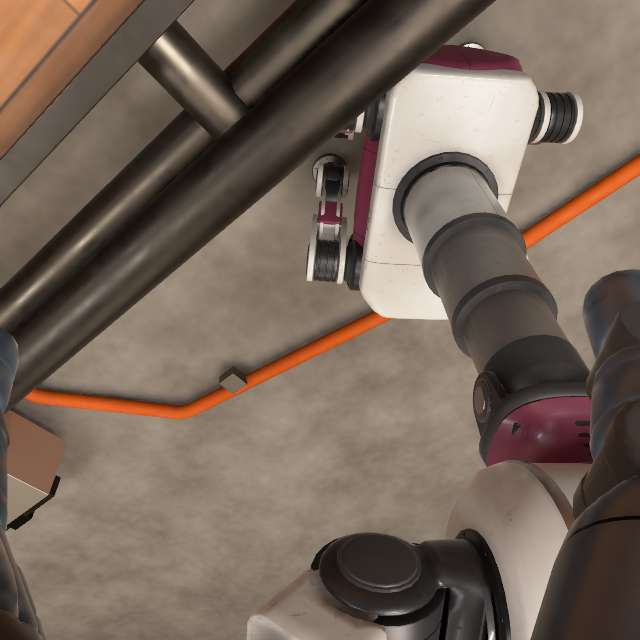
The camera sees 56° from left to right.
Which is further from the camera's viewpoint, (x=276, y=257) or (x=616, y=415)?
(x=276, y=257)

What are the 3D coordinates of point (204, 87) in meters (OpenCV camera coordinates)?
(-0.138, -0.278, 0.714)

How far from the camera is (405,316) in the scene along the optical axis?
1.277 meters

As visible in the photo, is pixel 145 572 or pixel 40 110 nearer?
pixel 40 110

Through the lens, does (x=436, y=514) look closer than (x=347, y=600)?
No

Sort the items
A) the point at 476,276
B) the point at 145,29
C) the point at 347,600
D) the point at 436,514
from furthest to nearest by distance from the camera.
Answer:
the point at 436,514
the point at 476,276
the point at 145,29
the point at 347,600

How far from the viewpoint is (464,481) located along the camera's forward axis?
2.542 m

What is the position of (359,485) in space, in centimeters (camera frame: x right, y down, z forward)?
(16.7, 69.8, 251.7)

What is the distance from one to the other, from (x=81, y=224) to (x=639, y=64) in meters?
1.444

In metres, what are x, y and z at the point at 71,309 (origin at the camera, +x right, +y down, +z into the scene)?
(-0.340, -0.014, 0.815)

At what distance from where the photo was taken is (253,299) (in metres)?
1.907

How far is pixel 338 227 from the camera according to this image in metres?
1.293

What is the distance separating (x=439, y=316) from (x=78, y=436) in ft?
5.150

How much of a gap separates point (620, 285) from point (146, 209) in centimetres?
71.1

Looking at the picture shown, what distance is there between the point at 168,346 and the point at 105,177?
0.610 m

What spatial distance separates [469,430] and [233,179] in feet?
6.149

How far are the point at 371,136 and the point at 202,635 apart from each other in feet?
9.981

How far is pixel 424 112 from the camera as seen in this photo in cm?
101.4

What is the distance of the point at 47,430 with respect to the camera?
2.210m

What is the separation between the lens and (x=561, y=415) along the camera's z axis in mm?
595

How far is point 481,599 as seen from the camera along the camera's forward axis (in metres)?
0.428

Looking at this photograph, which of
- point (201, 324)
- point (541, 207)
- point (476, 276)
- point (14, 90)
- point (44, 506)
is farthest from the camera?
point (44, 506)

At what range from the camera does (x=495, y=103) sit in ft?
3.319
